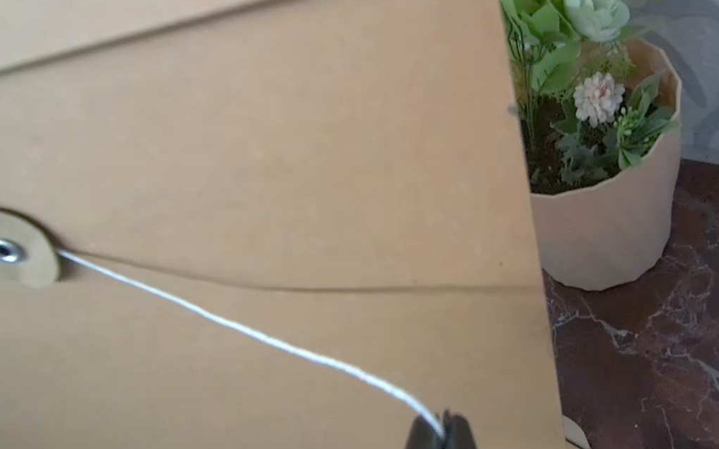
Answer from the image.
range to the round button seen at <5, 249>:
0.126 m
nearest pick (the spot at <303, 278>, the spot at <660, 203>):
The spot at <303, 278>
the spot at <52, 133> depth (from camera):
0.102 m
the round button seen at <5, 249> ↔ the spot at <301, 35> distance:
0.091 m
distance between the spot at <52, 133> and the spot at <303, 278>:
0.058 m
